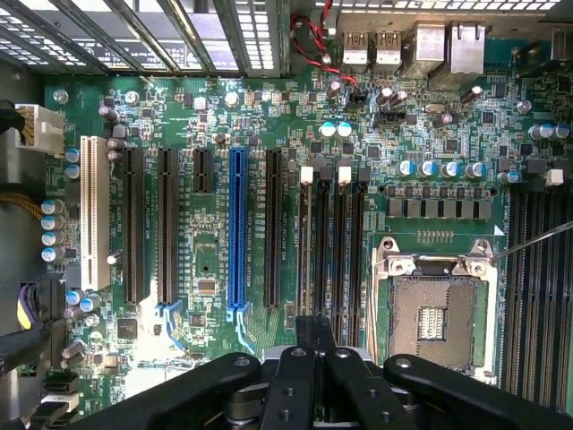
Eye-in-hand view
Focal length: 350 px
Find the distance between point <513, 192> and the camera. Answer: 20.5 centimeters
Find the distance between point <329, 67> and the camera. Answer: 18.6 centimeters
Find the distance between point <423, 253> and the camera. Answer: 20.7 centimeters
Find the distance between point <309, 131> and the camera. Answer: 20.6 centimeters
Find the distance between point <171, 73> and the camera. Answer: 20.1 centimeters
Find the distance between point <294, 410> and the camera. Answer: 7.6 centimeters
